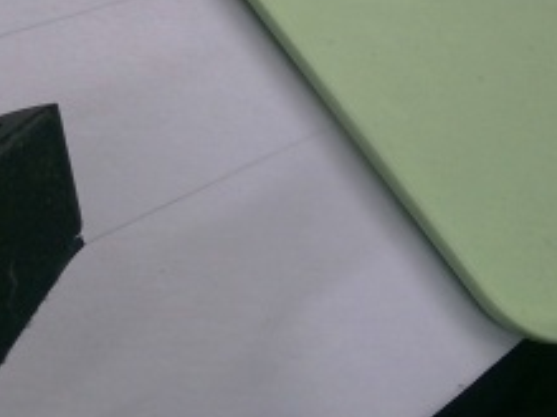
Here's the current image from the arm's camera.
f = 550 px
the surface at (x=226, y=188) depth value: 201 mm
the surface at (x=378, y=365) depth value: 183 mm
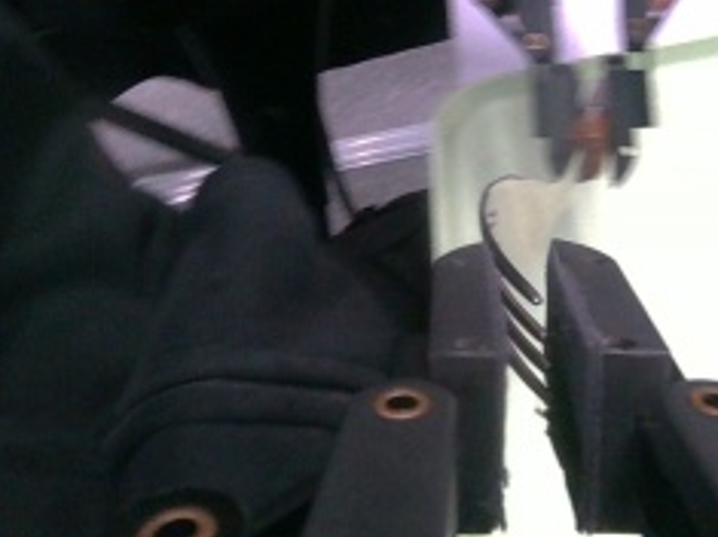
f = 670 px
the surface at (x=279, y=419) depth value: 212 mm
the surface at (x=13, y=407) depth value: 258 mm
